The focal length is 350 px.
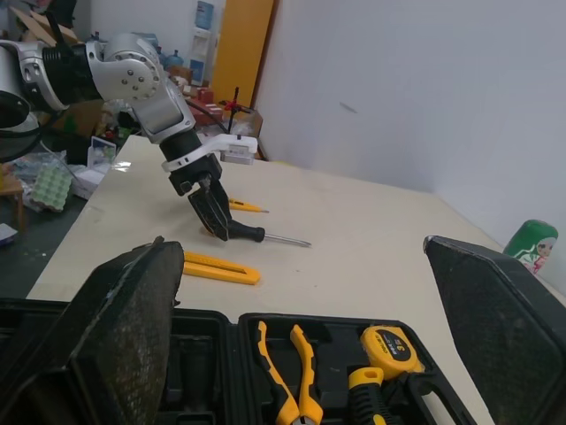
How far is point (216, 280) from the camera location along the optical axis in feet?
1.291

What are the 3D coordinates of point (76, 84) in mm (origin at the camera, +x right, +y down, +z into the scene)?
(-212, -133, 353)

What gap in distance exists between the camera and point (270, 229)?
522mm

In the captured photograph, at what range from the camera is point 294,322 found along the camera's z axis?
0.325 m

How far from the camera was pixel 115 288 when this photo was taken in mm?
65

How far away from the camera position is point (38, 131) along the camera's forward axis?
0.357 meters

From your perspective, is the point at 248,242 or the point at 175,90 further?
the point at 248,242

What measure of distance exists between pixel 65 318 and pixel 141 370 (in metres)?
0.018

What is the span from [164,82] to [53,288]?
24.0 cm

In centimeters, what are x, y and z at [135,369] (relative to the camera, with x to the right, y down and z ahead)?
(-2.7, 2.9, 6.4)

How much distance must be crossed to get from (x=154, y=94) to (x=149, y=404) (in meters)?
0.376

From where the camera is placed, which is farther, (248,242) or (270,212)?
(270,212)

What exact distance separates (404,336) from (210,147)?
11.81 inches

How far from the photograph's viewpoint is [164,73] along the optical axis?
389mm

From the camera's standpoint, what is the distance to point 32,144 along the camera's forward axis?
361 millimetres

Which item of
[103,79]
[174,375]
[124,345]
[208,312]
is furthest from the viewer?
[103,79]

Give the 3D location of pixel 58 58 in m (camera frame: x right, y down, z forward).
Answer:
(-0.223, -0.154, 0.341)

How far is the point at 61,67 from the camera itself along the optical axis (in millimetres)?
342

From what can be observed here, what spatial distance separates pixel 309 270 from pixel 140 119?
0.906 ft

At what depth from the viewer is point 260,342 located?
0.953ft

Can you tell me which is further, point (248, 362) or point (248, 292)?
point (248, 292)

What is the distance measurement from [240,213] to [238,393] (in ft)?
1.062

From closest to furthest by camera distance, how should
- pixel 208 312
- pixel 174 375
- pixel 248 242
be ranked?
1. pixel 174 375
2. pixel 208 312
3. pixel 248 242
